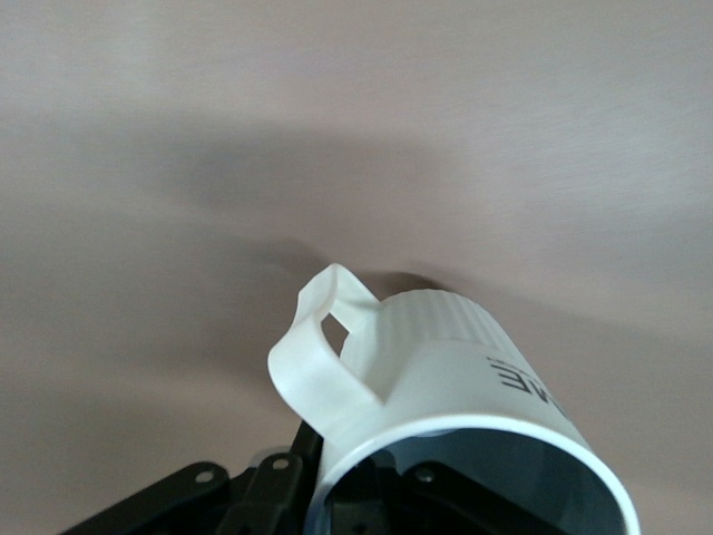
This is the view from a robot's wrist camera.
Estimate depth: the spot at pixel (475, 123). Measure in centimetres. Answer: 18.7 cm
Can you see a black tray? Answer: no
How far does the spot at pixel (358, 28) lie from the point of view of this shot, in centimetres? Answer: 18.4 cm
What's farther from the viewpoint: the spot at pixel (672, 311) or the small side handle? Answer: the spot at pixel (672, 311)
